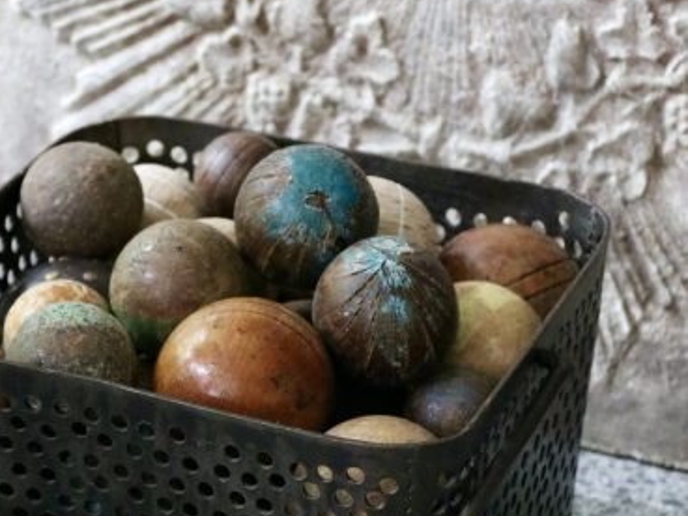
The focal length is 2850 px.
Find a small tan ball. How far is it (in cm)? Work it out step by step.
Position in the image: (382, 430)
Opposite edges: (328, 430), (432, 434)
Span in pixels = √((432 − 328)² + (434 − 430)²) = 104 px
Real span ≈ 5.7 cm
Distance = focal length × real span ÷ span in pixels = 2850 × 5.7 ÷ 104 = 156.2 cm
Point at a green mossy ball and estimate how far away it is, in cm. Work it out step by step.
Position in the image: (386, 311)
Opposite edges: (361, 242), (410, 380)
Span in pixels = √((410 − 361)² + (380 − 242)²) = 146 px
Real span ≈ 8.2 cm
Distance = focal length × real span ÷ span in pixels = 2850 × 8.2 ÷ 146 = 160.1 cm
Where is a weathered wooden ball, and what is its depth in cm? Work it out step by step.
Position in the image: (249, 363)
Opposite edges: (165, 344), (331, 382)
Span in pixels = √((331 − 165)² + (382 − 344)²) = 170 px
Real span ≈ 9.3 cm
Distance = focal length × real span ÷ span in pixels = 2850 × 9.3 ÷ 170 = 155.9 cm
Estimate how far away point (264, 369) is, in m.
1.549
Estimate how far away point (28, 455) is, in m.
1.565
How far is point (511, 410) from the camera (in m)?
1.597
